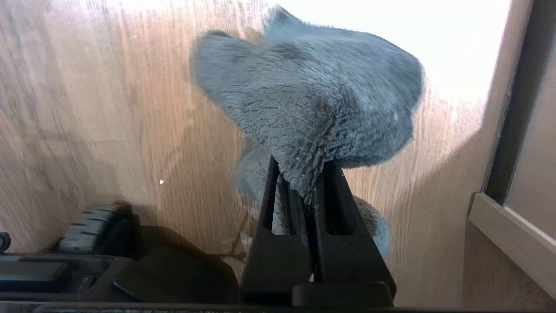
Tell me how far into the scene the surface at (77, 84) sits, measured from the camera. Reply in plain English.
46 centimetres, roughly.
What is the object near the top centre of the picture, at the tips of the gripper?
It is a soft, grey, fluffy cloth held by the gripper.
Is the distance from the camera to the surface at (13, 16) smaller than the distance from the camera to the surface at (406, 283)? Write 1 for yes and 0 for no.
1
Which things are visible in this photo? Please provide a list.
Grey cloth, black gripper, wood-patterned floor, black wheel, pale baseboard
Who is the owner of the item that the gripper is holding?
The photo does not show who owns the item, so I cannot tell.
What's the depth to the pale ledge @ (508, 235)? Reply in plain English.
I'd say 43 centimetres.
